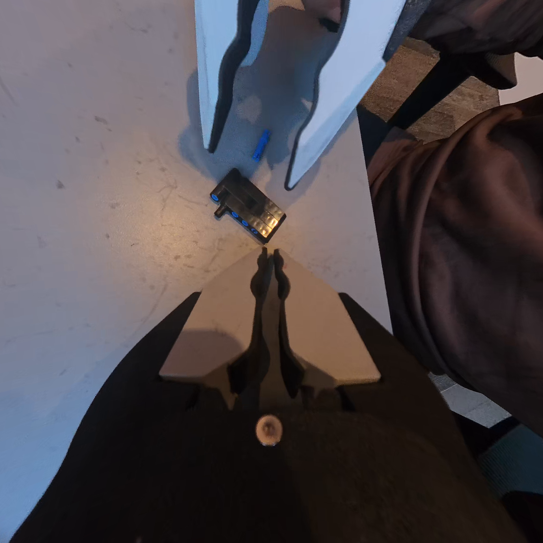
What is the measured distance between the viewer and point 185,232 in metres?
0.14

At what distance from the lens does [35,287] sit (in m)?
0.11

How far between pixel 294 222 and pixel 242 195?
4.3 cm

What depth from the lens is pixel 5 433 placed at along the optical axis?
0.326 feet

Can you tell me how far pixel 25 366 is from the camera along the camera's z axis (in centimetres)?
10.4

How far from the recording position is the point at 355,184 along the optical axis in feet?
0.63

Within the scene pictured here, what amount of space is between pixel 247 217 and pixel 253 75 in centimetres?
10.9

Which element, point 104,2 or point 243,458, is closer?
point 243,458

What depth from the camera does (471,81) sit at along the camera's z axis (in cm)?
151.3

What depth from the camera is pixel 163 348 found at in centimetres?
7.2

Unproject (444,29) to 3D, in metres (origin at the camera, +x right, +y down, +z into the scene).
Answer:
(0.167, -0.233, 0.220)

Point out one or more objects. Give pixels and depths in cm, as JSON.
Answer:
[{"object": "loose blue pin", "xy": [261, 145], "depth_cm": 15.6}, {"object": "small black lego assembly", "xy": [248, 207], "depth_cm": 14.8}]

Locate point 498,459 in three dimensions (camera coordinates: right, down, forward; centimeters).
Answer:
(24.5, 20.4, 24.6)

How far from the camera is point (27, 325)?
0.11 meters

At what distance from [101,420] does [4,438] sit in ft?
0.31

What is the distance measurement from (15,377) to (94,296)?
0.148 feet

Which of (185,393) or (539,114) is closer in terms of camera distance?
(185,393)

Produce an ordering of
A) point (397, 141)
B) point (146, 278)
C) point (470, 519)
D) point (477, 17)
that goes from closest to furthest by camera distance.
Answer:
point (470, 519), point (146, 278), point (477, 17), point (397, 141)
